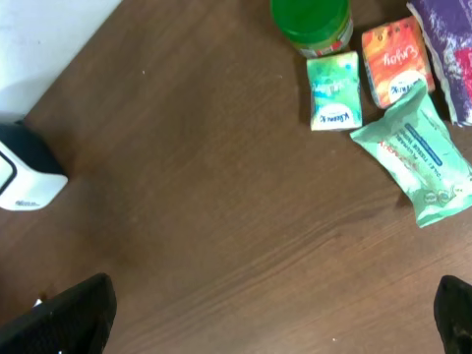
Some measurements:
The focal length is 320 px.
Q: If detections are sorted by top-left-origin y in descending order, which comes first, the packet at pixel (406, 139) or the green-lidded jar at pixel (315, 23)?
A: the packet
Q: Scanning the photo from top to bottom, do you reach the green-lidded jar at pixel (315, 23) after the packet at pixel (406, 139)?
A: no
Q: From the camera, which is not to the right of the other, the packet at pixel (406, 139) or the green-lidded jar at pixel (315, 23)?
A: the green-lidded jar
Q: On a mirror-reversed display of this view, which side of the packet at pixel (406, 139) would the green-lidded jar at pixel (315, 23) show up on, left or right?
A: right
